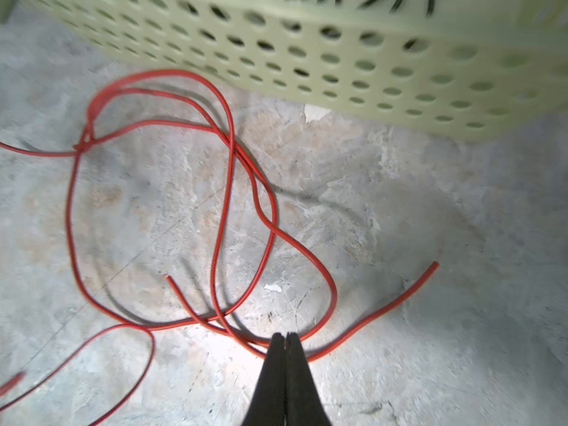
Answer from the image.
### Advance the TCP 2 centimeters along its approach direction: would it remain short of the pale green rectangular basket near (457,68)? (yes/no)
yes

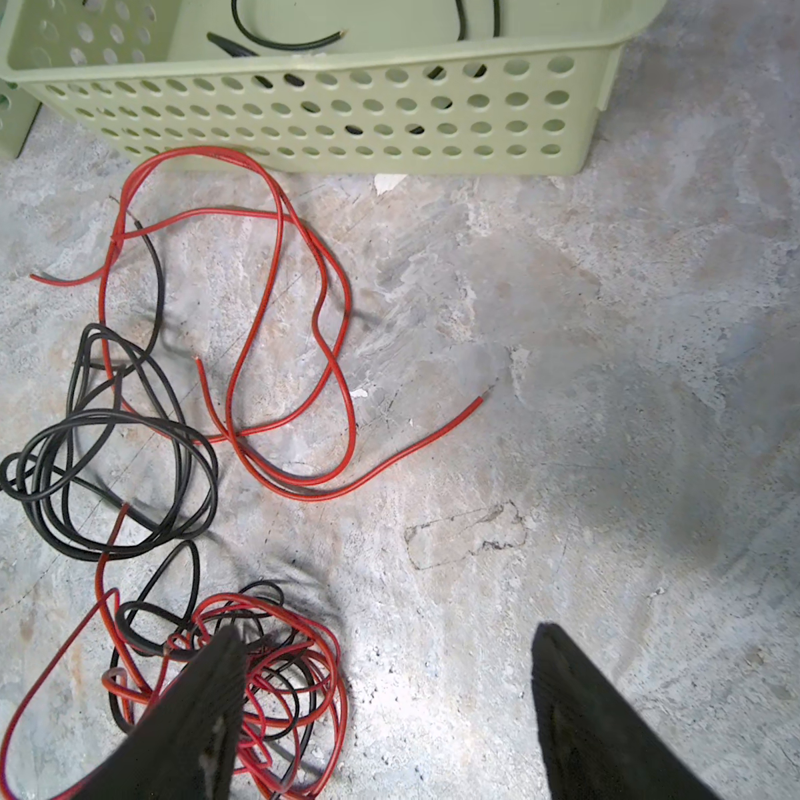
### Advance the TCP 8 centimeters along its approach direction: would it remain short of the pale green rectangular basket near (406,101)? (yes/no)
yes

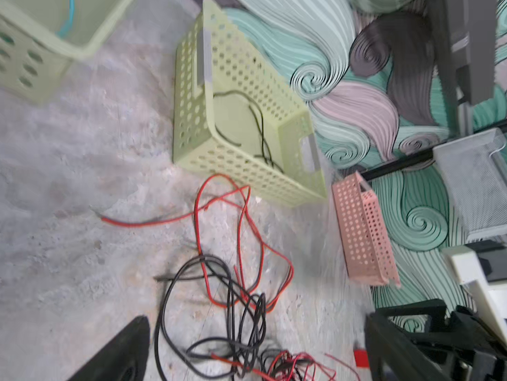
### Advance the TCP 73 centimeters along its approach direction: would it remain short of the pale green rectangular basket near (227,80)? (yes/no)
no

